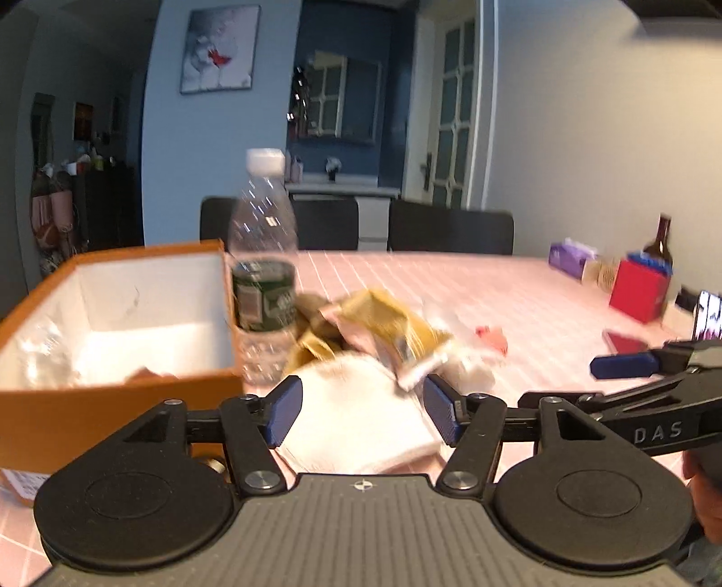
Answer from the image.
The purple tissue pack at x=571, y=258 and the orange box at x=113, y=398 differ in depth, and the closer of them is the orange box.
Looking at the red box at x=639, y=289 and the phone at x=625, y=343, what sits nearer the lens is the phone.
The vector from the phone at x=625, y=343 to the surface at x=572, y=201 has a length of 0.643 metres.
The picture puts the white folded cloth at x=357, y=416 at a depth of 0.289 metres.
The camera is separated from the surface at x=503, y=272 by 0.794 metres.
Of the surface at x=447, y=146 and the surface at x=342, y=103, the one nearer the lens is the surface at x=447, y=146.
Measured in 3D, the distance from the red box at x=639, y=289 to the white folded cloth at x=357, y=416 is 0.678 metres.
